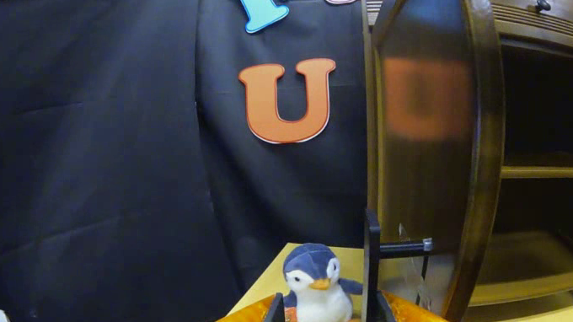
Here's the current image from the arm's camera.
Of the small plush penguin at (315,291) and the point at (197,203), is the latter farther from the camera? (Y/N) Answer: Y
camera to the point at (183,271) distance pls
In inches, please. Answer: Close to 28.8 in.
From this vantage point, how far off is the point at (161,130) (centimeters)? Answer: Depth: 69.9 cm.
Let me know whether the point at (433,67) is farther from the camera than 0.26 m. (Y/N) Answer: N
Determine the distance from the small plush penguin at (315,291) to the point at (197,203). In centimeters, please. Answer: That's roughly 52.5 cm.
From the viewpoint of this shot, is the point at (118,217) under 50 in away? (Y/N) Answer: Y
